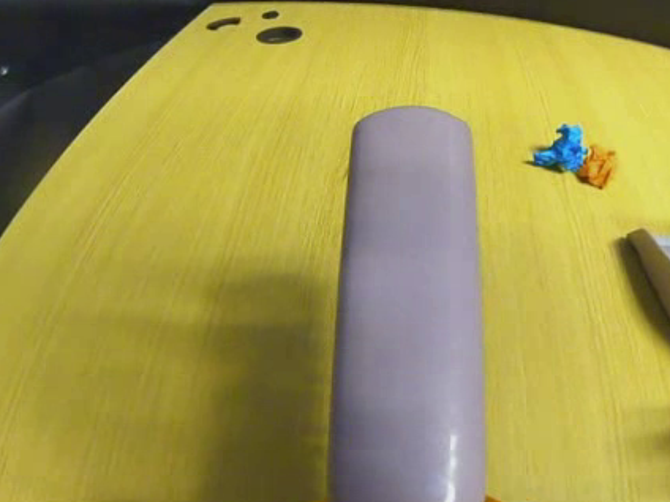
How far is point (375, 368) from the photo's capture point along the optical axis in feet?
0.335

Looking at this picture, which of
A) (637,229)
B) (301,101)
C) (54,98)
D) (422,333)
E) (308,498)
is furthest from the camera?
(54,98)

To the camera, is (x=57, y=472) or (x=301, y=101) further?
(x=301, y=101)

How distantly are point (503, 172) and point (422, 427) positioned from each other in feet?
1.006

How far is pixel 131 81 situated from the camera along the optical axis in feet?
1.541

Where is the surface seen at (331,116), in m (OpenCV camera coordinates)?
(-0.005, -0.128, 0.409)

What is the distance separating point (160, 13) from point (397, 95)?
0.387 m

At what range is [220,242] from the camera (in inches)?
12.40

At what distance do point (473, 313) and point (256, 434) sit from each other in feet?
0.529

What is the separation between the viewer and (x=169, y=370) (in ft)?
0.830

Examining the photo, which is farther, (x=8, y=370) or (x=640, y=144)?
(x=640, y=144)

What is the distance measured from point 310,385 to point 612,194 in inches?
10.80

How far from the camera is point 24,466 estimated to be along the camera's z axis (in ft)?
0.694

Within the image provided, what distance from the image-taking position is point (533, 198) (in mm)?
341

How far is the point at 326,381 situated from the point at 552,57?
47.5 cm

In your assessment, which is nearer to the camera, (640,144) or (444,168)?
(444,168)

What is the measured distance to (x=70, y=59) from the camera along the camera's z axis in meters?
0.563

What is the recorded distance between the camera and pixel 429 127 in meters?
0.127

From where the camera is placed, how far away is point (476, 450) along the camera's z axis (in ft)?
0.317

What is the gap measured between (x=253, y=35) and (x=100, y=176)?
0.284 meters

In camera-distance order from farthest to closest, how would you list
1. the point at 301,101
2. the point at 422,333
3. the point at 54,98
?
the point at 54,98 > the point at 301,101 > the point at 422,333

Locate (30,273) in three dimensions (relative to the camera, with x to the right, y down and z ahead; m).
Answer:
(-0.209, 0.015, 0.301)

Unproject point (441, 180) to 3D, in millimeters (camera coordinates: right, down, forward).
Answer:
(26, -20, 121)
